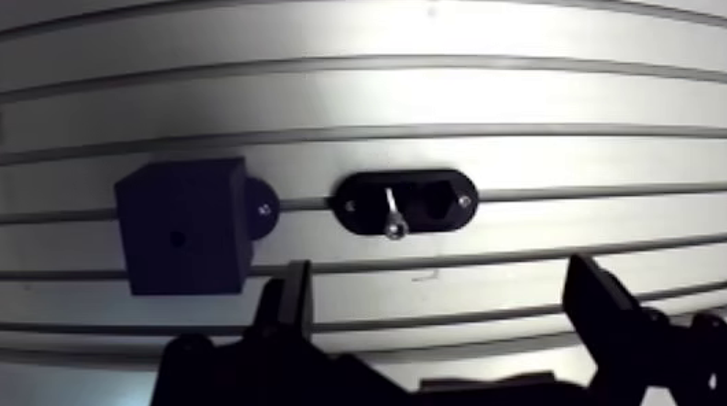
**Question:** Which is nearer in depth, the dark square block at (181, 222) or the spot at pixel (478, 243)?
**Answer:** dark square block at (181, 222)

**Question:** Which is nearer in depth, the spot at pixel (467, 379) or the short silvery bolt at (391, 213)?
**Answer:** short silvery bolt at (391, 213)

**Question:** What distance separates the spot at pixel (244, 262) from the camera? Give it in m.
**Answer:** 0.337

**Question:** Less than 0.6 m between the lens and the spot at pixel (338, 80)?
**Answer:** yes

